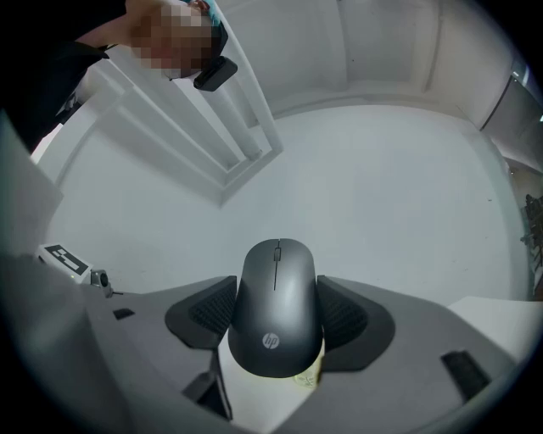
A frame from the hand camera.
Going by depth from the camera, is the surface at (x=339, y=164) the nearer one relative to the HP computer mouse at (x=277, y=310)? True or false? False
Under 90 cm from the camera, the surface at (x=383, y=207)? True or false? True
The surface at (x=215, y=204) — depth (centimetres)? 94
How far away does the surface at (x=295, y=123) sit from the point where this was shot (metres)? 1.05
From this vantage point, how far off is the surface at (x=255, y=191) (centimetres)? 91
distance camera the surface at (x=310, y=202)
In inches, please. 30
